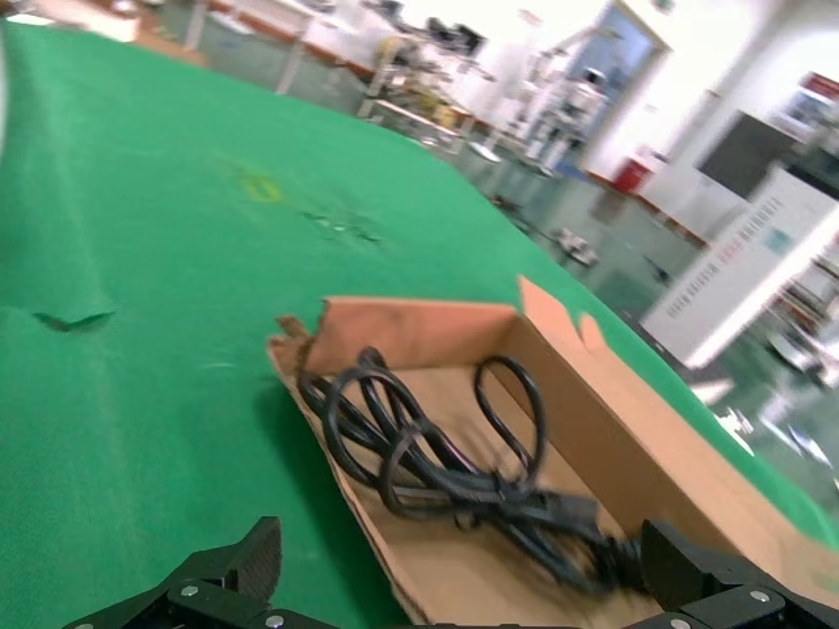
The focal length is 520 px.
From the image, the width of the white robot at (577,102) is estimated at 47.0 centimeters.
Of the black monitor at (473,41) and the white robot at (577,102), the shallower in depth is the black monitor.
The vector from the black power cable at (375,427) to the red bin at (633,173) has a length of 702.2 centimeters.
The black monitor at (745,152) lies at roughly 585.1 centimeters from the camera.
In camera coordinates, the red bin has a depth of 646.6 centimeters.
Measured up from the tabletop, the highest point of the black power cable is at 5.4 centimeters.
